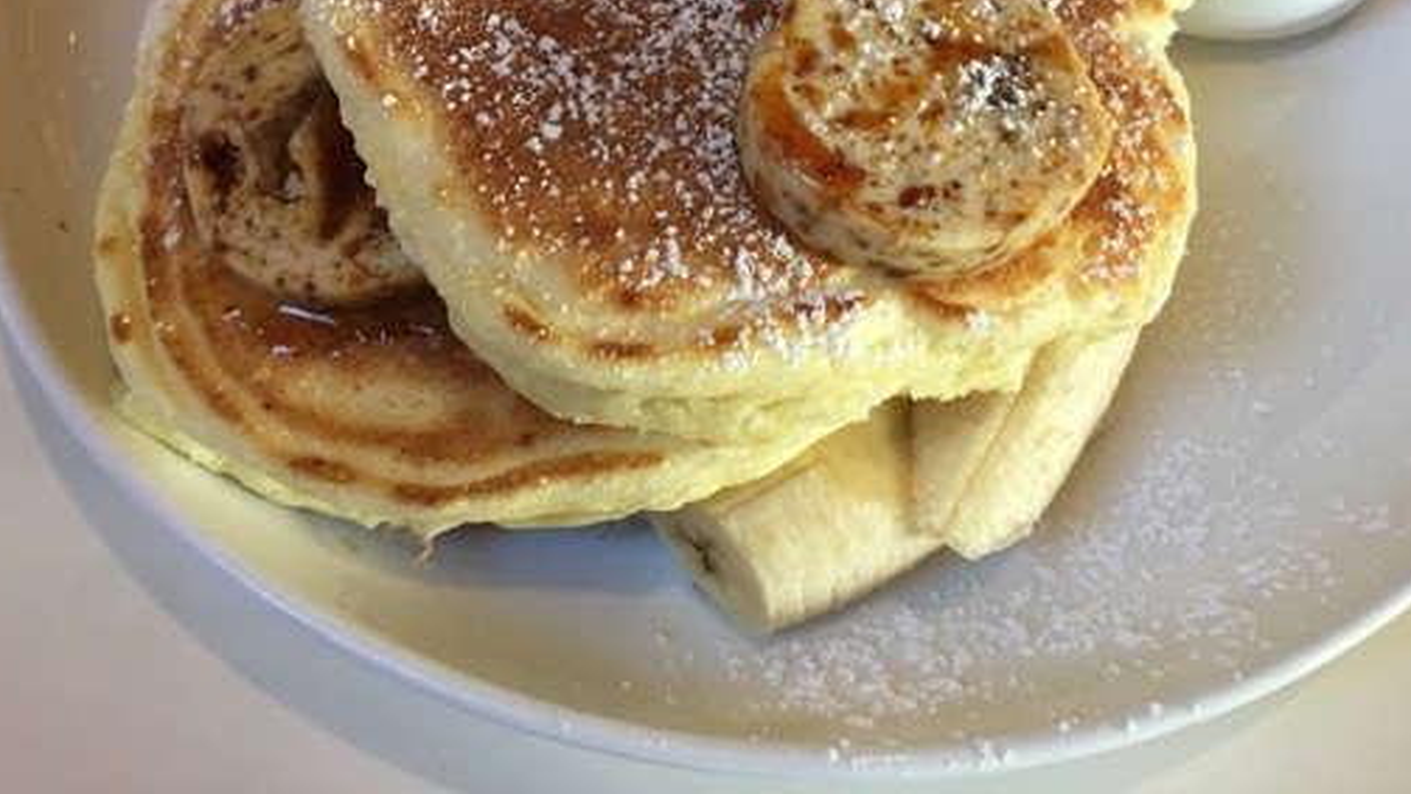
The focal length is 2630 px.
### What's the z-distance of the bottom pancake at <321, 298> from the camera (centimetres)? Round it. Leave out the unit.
38

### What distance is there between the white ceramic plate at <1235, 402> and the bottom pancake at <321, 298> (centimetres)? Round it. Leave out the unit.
14

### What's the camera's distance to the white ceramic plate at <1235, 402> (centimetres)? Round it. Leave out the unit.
41

